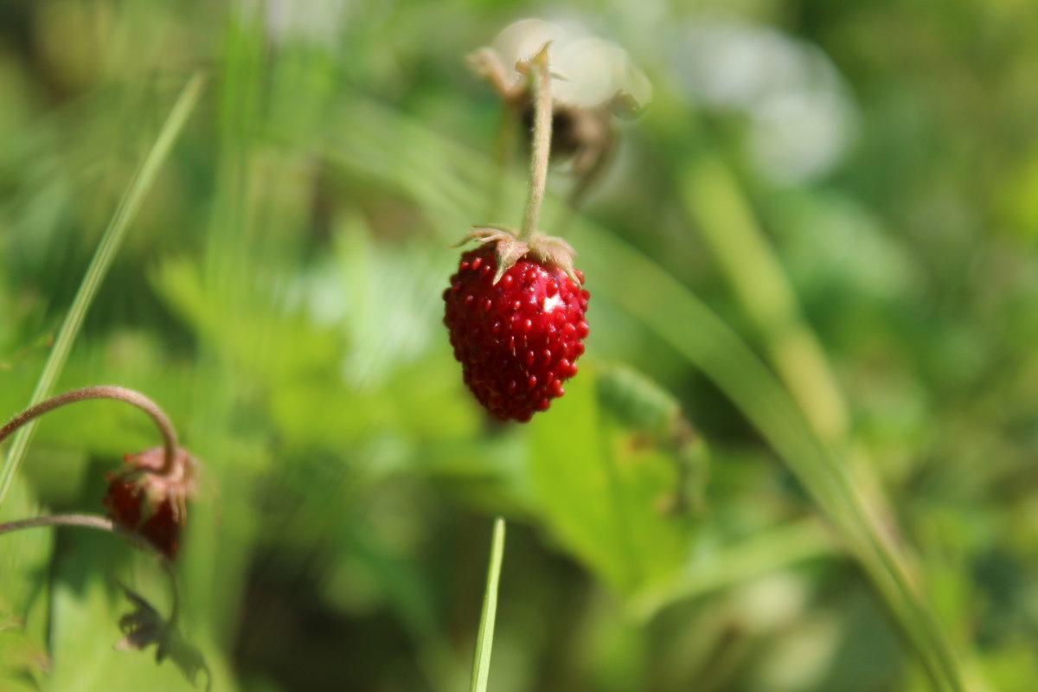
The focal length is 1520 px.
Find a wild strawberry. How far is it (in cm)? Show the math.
Location: (518, 294)
Opposite edges: (509, 418), (546, 45)
Span in the image = √((546 − 509)² + (418 − 45)²) = 375 px
Real span ≈ 1.4 cm
Depth = focal length × real span ÷ span in the image = 1520 × 1.4 ÷ 375 = 5.7 cm
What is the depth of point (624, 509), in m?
0.071
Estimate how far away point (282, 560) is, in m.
0.080
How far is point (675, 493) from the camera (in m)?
0.070
